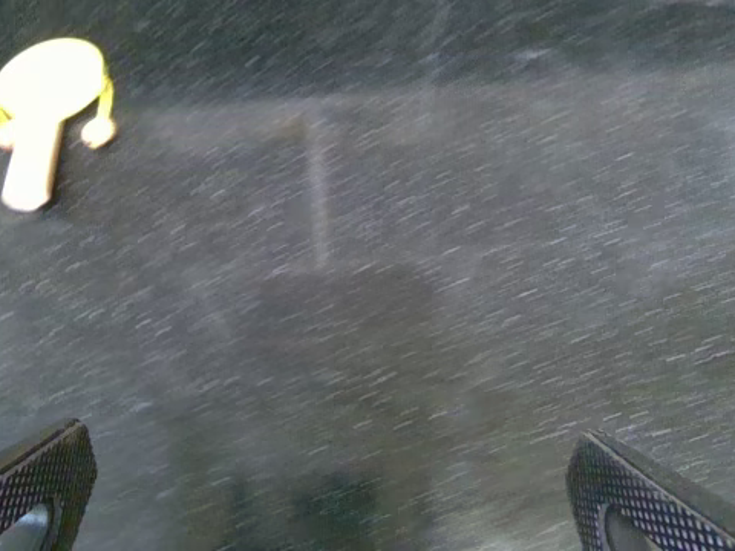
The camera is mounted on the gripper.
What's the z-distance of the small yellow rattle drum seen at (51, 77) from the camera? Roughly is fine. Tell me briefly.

It's about 248 millimeters away.

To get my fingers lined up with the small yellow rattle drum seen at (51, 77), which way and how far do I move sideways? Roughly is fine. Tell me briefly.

It comes to 144 millimeters to the left.

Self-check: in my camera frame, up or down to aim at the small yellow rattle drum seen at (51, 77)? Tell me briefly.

The gripper should go up.

